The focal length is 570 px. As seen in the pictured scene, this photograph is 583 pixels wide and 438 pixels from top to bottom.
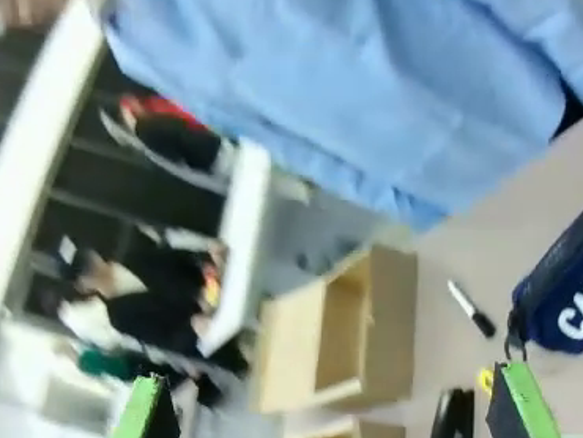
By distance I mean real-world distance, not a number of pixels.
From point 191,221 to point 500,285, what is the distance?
221.72 inches

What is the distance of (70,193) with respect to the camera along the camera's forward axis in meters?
5.820

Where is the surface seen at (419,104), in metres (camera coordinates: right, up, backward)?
(0.163, 0.146, -0.713)

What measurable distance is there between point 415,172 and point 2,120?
18.028ft

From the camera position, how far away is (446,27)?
2.149 ft

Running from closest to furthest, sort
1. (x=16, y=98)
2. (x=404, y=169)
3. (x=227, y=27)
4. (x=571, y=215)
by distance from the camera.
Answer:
1. (x=571, y=215)
2. (x=227, y=27)
3. (x=404, y=169)
4. (x=16, y=98)

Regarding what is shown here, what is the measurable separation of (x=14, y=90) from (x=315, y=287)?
529.3 centimetres

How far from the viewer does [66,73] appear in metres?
5.388

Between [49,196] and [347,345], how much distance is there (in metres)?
5.495

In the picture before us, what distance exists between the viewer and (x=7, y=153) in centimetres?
527.5

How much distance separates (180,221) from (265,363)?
518.9cm

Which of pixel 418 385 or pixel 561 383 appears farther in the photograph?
pixel 418 385

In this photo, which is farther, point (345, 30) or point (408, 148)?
point (408, 148)

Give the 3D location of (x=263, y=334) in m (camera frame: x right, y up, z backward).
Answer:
(-0.056, -0.235, -1.150)

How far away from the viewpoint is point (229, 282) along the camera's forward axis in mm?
2286

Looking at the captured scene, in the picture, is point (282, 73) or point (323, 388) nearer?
point (282, 73)

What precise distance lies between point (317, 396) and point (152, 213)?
17.661ft

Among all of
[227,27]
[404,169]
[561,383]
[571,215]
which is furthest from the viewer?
[404,169]

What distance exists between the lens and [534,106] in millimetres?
683

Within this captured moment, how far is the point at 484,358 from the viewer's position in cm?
69.3

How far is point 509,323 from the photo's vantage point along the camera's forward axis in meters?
0.559

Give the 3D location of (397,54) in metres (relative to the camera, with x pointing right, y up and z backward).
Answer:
(0.129, 0.201, -0.675)

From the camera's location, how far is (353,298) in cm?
106.9
